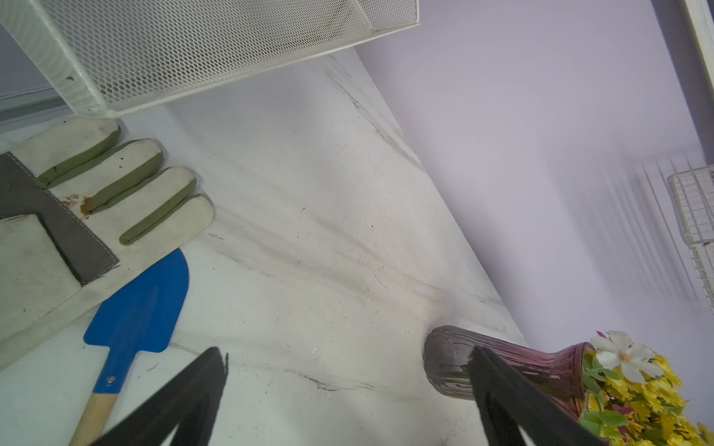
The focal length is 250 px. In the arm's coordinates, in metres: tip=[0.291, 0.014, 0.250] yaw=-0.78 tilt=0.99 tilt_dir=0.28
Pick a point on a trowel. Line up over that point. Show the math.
Trowel: pixel (135, 320)
Spot straight below the gripper: (222, 331)
Error right in the image ≈ -0.077 m
Error up in the image ≈ 0.011 m
Image right, in the arm's axes = (cos(yaw), sin(yaw)) = (cos(-0.78), sin(-0.78)) = (0.711, -0.703)
Image up, in the arm's axes = (-sin(yaw), cos(yaw)) = (0.703, 0.711)
Move = error right × image right + error up × image up = -0.077 × (0.711, -0.703) + 0.011 × (0.703, 0.711) = (-0.047, 0.062) m
Goal = tip + move = (0.291, 0.014) + (-0.047, 0.062) = (0.244, 0.076) m
Distance to move = √((-0.047)² + 0.062²) = 0.078 m
Lined up before the move (within 0.02 m)? 0.078 ≥ 0.02, so no
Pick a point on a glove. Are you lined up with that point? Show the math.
Glove: pixel (58, 231)
Spot straight below the gripper: (222, 331)
Error right in the image ≈ -0.145 m
Error up in the image ≈ 0.081 m
Image right, in the arm's axes = (cos(yaw), sin(yaw)) = (cos(-0.78), sin(-0.78)) = (0.711, -0.703)
Image up, in the arm's axes = (-sin(yaw), cos(yaw)) = (0.703, 0.711)
Move = error right × image right + error up × image up = -0.145 × (0.711, -0.703) + 0.081 × (0.703, 0.711) = (-0.046, 0.160) m
Goal = tip + move = (0.291, 0.014) + (-0.046, 0.160) = (0.245, 0.174) m
Distance to move = √((-0.046)² + 0.160²) = 0.166 m
Lined up (within 0.02 m)? 0.166 ≥ 0.02, so no
